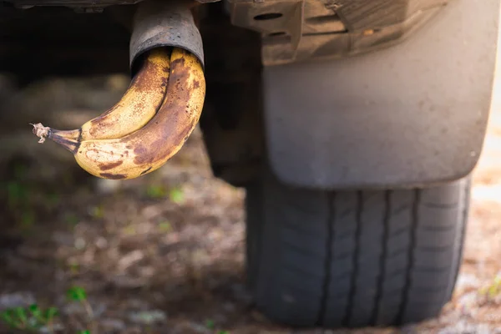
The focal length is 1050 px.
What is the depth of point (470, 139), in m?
1.057
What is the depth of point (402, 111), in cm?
104.8
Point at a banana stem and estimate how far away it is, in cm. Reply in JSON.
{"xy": [56, 136], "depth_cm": 80.6}
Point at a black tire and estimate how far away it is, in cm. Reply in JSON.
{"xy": [353, 252], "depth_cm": 122.6}
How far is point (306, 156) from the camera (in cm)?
107.9
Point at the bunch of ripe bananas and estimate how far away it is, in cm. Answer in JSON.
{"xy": [140, 119], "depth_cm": 84.5}
